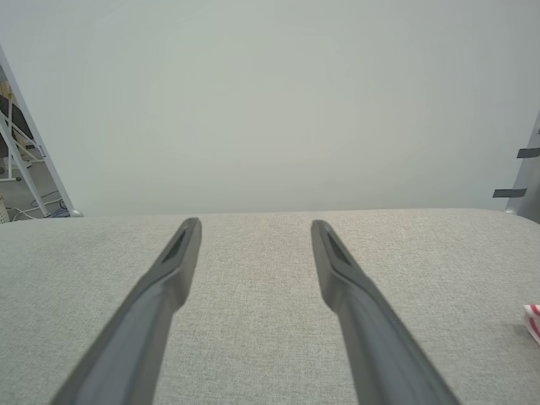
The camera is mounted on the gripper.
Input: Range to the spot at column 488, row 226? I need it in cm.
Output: 41.3 cm
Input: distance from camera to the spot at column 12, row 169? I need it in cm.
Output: 195.3 cm
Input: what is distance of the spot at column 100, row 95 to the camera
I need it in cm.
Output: 62.9 cm
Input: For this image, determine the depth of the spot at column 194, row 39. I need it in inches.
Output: 21.6 in
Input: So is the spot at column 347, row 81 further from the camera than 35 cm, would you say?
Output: yep
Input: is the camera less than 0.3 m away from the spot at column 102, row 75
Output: nope
